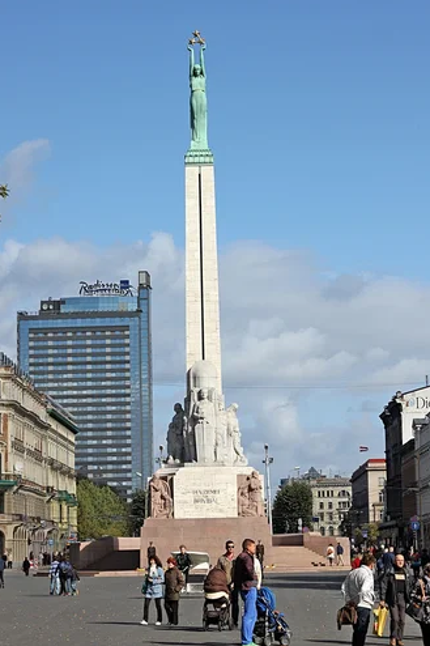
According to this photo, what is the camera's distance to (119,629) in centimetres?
2684

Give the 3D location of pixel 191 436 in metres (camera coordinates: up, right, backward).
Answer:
(-5.02, -1.04, -61.46)

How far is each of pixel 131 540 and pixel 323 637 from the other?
42.8m

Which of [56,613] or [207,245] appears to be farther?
[207,245]

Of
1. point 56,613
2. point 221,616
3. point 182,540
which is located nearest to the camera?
point 221,616

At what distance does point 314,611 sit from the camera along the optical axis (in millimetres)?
32417

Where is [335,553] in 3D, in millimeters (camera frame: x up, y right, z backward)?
(-10863, 5664, -65294)

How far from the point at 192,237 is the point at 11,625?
36.9 metres

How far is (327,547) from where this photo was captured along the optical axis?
66981 mm

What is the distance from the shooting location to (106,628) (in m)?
27.3

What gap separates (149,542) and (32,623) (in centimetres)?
2812

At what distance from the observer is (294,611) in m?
32.3

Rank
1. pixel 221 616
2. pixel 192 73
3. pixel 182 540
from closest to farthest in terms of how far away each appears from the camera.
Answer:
pixel 221 616
pixel 182 540
pixel 192 73

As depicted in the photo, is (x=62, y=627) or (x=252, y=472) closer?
(x=62, y=627)

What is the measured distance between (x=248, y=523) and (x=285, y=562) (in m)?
5.52

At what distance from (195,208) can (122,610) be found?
111 ft

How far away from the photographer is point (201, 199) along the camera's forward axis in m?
65.2

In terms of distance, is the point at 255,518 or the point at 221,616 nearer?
the point at 221,616

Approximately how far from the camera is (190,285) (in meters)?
64.2

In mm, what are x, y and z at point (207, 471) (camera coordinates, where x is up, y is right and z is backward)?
(-6436, -340, -60104)

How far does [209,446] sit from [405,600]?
123 ft

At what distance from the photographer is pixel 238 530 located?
57605 millimetres

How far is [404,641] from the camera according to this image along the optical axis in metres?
24.6
